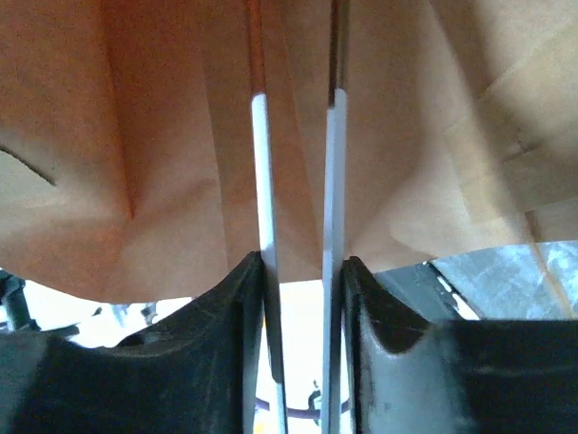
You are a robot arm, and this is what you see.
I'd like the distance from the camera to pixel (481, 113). 15.1 centimeters
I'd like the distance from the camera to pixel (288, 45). 17.3 centimeters
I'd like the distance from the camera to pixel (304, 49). 17.1 centimeters
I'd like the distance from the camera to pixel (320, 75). 17.2 centimeters
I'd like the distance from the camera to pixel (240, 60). 17.6 centimeters
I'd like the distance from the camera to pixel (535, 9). 11.7 centimeters
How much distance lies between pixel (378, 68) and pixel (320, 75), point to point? 2.4 centimeters
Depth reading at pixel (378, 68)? 16.6 centimeters
